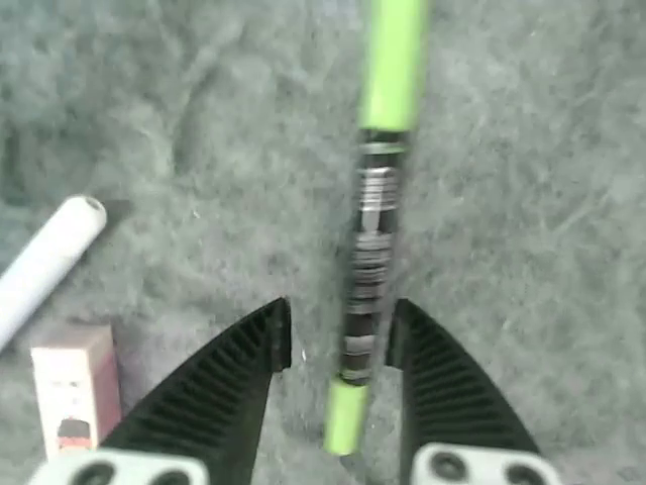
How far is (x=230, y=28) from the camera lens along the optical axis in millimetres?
118

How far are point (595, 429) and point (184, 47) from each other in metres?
0.176

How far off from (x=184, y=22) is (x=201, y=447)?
0.101 meters

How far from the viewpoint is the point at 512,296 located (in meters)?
0.142

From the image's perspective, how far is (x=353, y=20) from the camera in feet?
0.392

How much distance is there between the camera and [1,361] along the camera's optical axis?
0.139 metres

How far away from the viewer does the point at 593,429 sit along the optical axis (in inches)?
6.14

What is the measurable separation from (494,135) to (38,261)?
0.130 m

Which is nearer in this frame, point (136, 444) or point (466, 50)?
point (136, 444)

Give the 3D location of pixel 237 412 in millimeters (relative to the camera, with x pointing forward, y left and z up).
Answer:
(90, 19, -33)

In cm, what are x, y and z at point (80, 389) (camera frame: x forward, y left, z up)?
(12.7, 7.0, -4.1)

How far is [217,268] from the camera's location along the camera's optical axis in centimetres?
13.5

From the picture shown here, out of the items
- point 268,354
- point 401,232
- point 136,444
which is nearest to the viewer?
point 136,444

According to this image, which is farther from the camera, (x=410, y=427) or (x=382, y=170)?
(x=382, y=170)

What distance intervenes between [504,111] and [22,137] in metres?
0.132

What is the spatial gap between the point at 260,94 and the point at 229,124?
1.2 centimetres

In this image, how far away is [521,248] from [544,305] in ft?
0.069

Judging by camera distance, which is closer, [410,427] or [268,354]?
[410,427]

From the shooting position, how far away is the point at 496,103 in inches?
4.99

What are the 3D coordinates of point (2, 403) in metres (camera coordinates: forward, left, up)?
(0.143, 0.105, -0.051)

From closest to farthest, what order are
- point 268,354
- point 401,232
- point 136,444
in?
point 136,444, point 268,354, point 401,232

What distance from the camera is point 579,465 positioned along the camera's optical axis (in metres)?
0.160

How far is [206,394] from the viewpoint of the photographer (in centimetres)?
9.3
